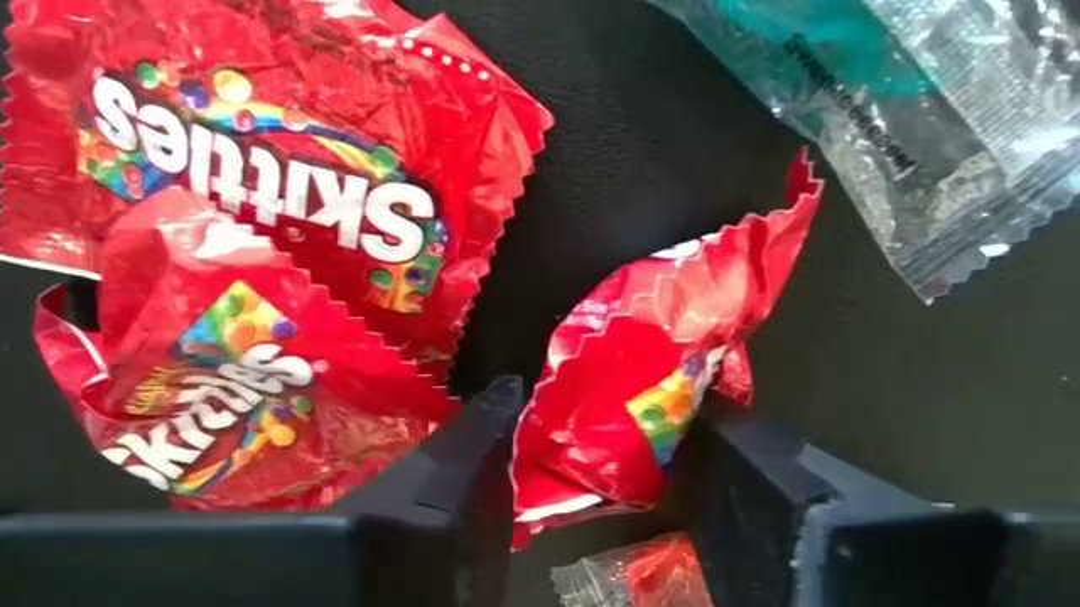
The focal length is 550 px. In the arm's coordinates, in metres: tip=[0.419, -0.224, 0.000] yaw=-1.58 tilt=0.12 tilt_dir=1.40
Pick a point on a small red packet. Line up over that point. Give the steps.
Small red packet: at (650, 397)
Going straight down, the gripper lands at: (604, 395)
Error right in the picture ~ 0.007 m
Error up in the picture ~ 0.015 m
Picture right, in the arm's axes = (cos(yaw), sin(yaw)) = (cos(-1.58), sin(-1.58)) = (-0.009, -1.000)
Picture up, in the arm's axes = (-sin(yaw), cos(yaw)) = (1.000, -0.009)
Move = error right * picture right + error up * picture up = 0.007 * (-0.009, -1.000) + 0.015 * (1.000, -0.009) = (0.015, -0.007) m
New position = tip + move = (0.419, -0.224) + (0.015, -0.007) = (0.434, -0.231) m
Length of the move = sqrt(0.015**2 + (-0.007)**2) = 0.017 m
Lined up to begin with (within 0.02 m)? 0.017 < 0.02, so yes
